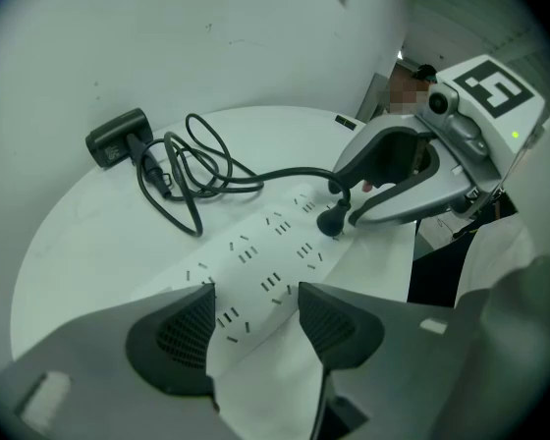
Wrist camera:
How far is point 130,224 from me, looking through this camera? 13.4 centimetres
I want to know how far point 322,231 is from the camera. 15.2 centimetres
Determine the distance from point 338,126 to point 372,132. 36.7 centimetres
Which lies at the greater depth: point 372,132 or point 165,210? point 165,210
